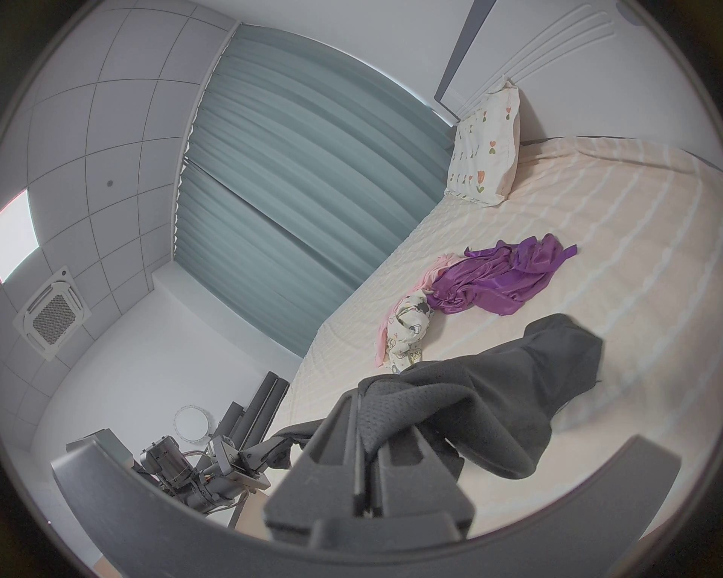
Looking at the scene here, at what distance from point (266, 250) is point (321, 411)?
1.815 m

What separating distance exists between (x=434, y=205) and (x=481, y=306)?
53.20 inches

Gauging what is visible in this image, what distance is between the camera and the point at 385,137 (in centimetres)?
124.1

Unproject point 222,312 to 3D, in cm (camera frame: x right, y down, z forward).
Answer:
(-209.9, 35.3, 258.3)

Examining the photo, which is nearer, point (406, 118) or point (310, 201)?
point (406, 118)

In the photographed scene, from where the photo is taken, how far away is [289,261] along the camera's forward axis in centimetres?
201.5

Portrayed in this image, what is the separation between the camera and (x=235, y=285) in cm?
239.2

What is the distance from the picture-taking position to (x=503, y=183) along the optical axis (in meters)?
0.475

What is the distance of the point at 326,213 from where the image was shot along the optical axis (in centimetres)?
165.3

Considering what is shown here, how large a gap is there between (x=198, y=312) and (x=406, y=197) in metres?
3.075

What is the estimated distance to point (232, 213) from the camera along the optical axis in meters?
1.817

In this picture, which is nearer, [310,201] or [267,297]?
[310,201]

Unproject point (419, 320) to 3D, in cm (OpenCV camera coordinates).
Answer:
(13.8, 7.3, 44.3)

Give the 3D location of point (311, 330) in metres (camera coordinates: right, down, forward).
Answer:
(-0.670, 0.561, 2.576)

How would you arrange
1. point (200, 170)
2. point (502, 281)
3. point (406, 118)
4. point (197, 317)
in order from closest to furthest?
point (502, 281) → point (406, 118) → point (200, 170) → point (197, 317)

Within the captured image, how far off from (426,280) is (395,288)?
0.389m

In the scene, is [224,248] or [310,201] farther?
[224,248]

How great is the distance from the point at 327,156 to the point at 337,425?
5.757ft

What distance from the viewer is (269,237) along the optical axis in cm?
189.5

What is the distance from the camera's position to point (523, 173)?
47.2 centimetres

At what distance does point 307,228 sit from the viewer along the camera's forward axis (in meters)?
1.765

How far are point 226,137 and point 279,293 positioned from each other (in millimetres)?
1823

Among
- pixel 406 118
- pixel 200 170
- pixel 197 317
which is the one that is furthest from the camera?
pixel 197 317
